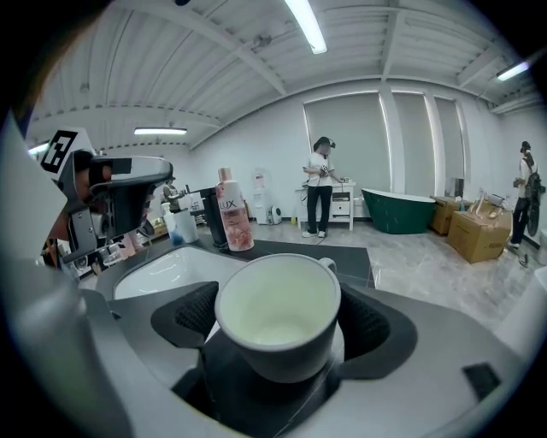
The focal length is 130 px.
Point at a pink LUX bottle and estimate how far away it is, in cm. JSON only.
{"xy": [232, 213], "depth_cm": 30.3}
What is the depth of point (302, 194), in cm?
235.4
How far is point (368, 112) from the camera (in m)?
1.86
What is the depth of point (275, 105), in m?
2.58
